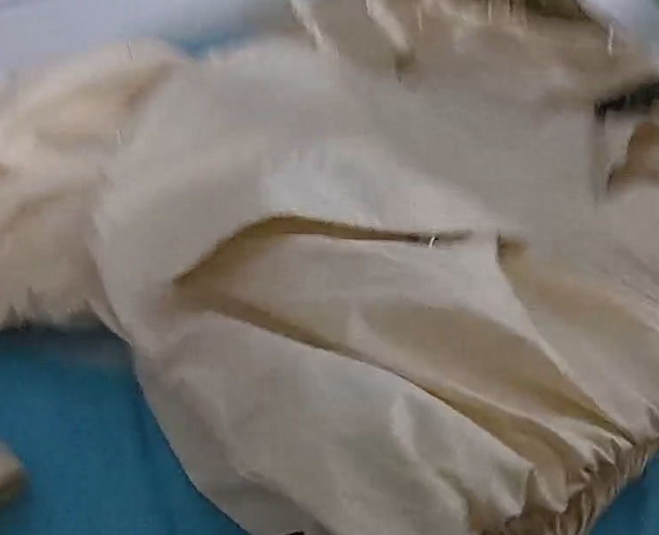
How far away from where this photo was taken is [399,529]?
0.291 ft

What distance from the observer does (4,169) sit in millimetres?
246

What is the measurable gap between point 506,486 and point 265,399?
5.5 centimetres

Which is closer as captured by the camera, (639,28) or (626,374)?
(626,374)

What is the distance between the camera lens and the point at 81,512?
172 millimetres

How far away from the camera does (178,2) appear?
0.493 meters

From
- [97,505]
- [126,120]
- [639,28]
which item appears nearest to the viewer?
[97,505]

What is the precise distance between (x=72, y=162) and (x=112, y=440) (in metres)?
0.151

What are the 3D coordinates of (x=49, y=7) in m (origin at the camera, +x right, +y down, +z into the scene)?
(-0.273, -0.267, 0.438)

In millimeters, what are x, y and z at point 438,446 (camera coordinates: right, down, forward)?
(21, 34, 99)

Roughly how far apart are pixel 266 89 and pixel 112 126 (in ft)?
0.345

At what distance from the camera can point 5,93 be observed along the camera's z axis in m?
0.271

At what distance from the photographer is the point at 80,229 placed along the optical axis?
23.1 cm

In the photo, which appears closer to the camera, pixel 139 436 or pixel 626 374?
pixel 626 374

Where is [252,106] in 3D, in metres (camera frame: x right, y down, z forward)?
(-0.049, -0.103, 0.330)

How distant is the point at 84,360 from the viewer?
229 mm

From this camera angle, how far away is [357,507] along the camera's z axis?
9.2 cm

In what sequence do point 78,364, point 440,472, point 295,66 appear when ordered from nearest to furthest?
point 440,472 < point 78,364 < point 295,66

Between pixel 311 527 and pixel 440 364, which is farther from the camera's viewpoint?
pixel 440 364

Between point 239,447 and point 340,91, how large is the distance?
325 mm

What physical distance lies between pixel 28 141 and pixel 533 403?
0.927 feet

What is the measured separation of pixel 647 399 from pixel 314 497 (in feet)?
0.301

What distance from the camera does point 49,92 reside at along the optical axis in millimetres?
287
